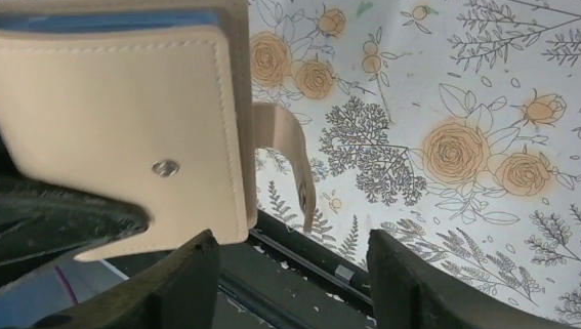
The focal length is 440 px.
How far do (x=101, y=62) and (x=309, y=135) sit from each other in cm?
21.5

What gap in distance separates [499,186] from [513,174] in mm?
11

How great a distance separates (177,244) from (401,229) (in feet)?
0.58

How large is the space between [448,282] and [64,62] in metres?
0.11

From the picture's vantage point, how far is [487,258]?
0.926 ft

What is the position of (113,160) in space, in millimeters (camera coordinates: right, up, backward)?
(-58, 1, -145)

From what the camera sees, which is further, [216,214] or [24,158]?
[216,214]

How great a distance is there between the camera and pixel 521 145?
0.846 ft

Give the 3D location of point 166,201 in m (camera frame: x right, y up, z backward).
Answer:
(-0.045, -0.014, -0.161)

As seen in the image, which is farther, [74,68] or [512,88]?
[512,88]

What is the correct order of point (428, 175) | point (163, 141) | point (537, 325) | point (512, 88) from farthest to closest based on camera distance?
point (428, 175), point (512, 88), point (163, 141), point (537, 325)

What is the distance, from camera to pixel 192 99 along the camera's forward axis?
13.0 cm

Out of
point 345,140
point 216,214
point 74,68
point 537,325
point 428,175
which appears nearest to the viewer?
point 537,325

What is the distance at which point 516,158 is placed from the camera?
26.1cm

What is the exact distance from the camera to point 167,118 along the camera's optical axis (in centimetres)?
13.4

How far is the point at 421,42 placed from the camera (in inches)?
10.71

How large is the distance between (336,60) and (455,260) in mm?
156

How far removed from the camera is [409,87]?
0.28m

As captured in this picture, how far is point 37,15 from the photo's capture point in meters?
0.12

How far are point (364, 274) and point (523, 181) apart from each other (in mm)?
131

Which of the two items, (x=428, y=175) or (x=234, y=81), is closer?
(x=234, y=81)

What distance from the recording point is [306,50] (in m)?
0.31

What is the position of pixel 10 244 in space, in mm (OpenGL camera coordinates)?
(-100, -29, -158)
